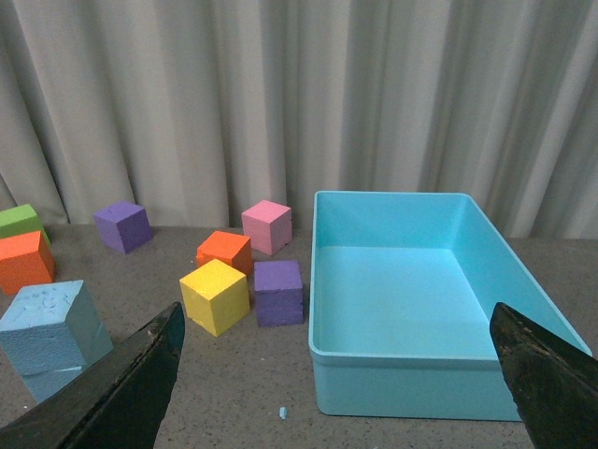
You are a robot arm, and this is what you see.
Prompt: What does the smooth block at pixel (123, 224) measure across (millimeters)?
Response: 80 millimeters.

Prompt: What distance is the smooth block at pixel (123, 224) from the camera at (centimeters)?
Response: 59.6 centimeters.

